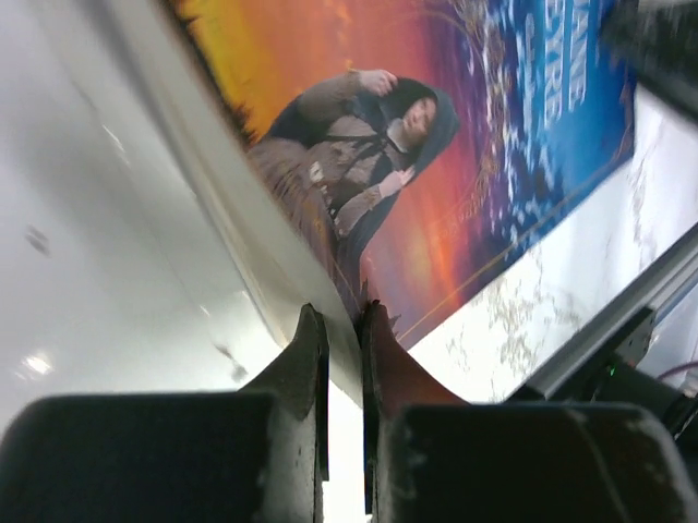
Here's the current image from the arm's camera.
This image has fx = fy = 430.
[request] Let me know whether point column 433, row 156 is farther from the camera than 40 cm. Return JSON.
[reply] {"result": false}
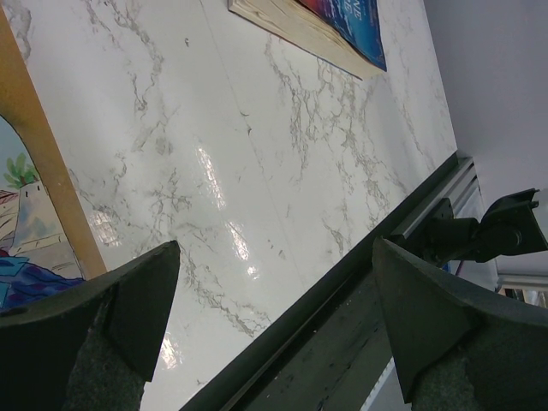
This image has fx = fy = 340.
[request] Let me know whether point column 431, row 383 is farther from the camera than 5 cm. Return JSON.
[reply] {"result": true}
